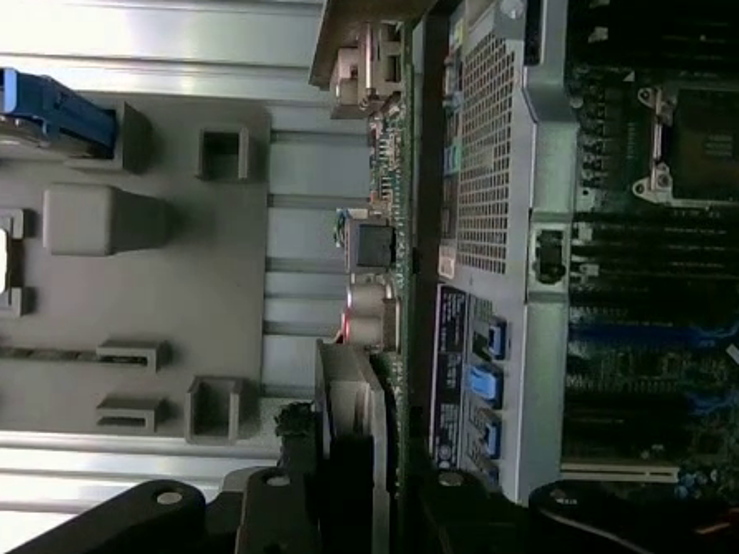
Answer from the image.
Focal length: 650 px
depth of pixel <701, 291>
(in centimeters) approx. 41.2 centimeters
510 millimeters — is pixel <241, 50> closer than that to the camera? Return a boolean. true
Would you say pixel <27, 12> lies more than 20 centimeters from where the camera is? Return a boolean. true
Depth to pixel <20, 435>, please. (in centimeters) approx. 39.9 centimeters
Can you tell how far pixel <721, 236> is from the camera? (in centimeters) approx. 41.0 centimeters
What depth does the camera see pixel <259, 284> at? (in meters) approx. 0.400 meters
